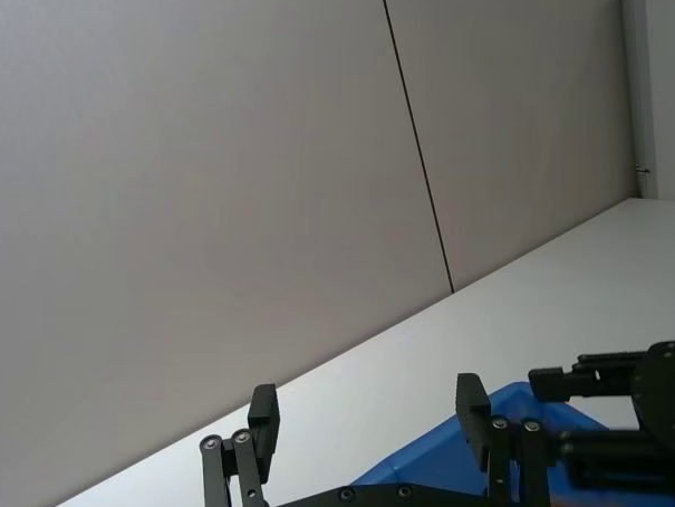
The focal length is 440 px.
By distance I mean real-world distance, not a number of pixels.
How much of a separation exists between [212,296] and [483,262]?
15.98 inches

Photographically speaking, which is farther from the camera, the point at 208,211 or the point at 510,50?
the point at 510,50

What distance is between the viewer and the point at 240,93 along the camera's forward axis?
18.72 inches

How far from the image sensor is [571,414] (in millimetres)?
292

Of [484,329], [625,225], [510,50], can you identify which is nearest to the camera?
[484,329]

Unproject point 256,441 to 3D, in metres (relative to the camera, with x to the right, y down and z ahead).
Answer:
(-0.028, 0.066, 0.155)

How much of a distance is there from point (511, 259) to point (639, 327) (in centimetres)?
24.7

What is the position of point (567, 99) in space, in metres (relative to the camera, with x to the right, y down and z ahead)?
(0.363, -0.243, 0.681)

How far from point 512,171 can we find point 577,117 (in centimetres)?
15.8

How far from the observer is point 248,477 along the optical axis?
14.2 cm

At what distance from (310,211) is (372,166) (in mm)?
101

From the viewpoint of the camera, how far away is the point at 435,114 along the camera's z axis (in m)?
0.588

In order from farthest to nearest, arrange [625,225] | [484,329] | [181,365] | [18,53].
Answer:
[625,225] → [484,329] → [181,365] → [18,53]

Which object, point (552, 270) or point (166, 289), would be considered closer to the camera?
point (166, 289)

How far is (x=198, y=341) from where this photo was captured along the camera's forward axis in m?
0.495

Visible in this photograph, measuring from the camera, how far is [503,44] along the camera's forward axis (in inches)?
24.15

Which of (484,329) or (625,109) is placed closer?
(484,329)

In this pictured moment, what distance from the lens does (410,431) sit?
0.418 meters

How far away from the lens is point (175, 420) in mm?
497

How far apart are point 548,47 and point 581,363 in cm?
57.9

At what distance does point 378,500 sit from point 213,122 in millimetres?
431

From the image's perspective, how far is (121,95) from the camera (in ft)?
1.398

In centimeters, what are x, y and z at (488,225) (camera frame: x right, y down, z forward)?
(22.8, -4.3, 66.2)
